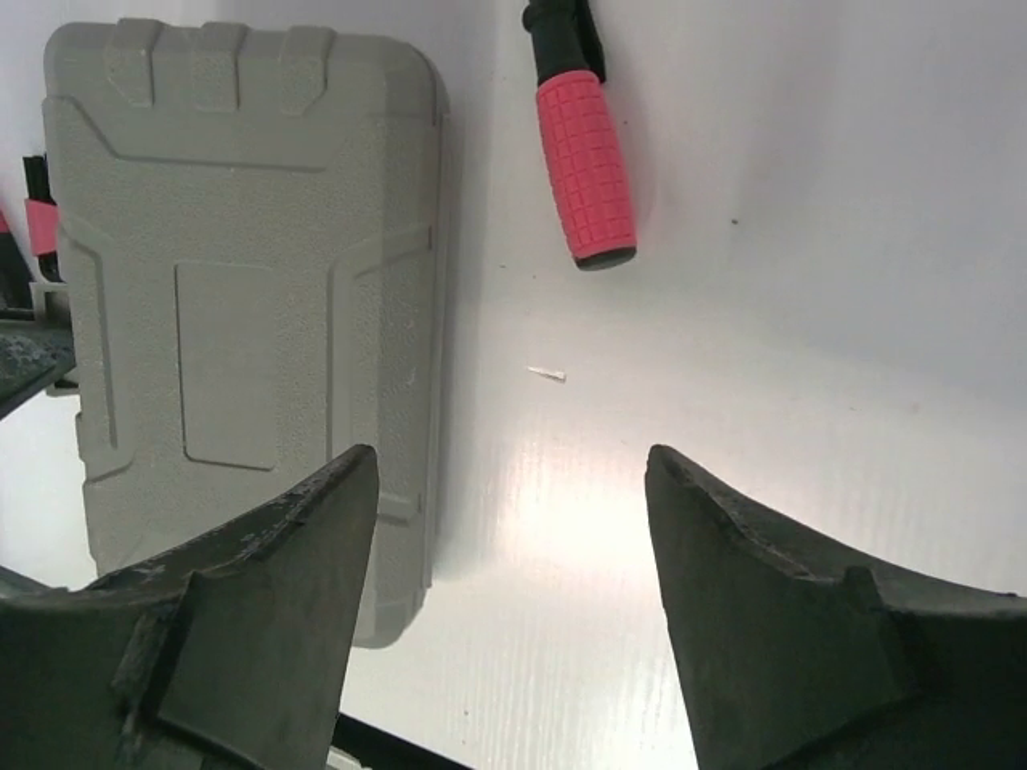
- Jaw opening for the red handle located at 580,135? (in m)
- 0.021 m
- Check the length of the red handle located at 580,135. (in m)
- 0.056 m
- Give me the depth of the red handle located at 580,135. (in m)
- 0.178 m
